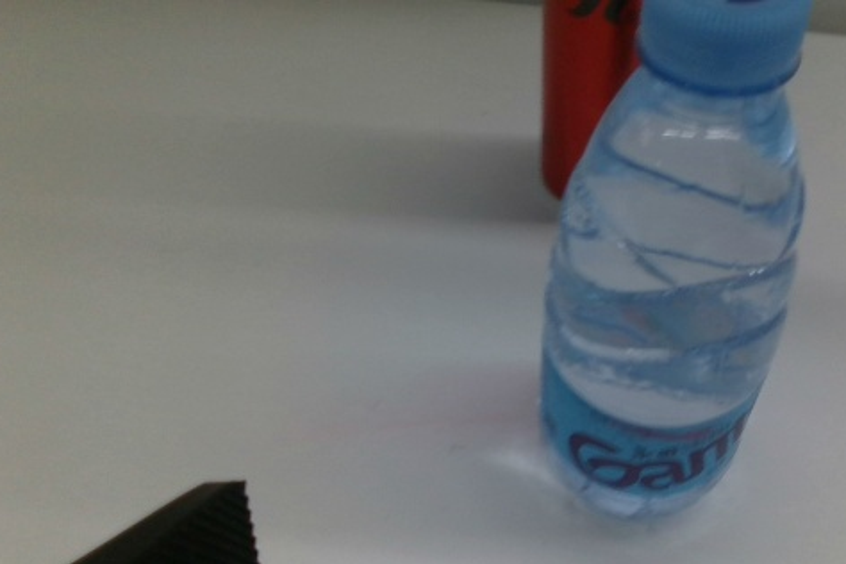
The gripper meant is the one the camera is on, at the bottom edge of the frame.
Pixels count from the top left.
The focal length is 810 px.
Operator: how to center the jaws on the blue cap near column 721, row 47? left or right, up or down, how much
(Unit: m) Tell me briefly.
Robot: Approximately 0.023m to the right and 0.068m up.
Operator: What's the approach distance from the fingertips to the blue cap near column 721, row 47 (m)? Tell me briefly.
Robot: Approx. 0.052m.
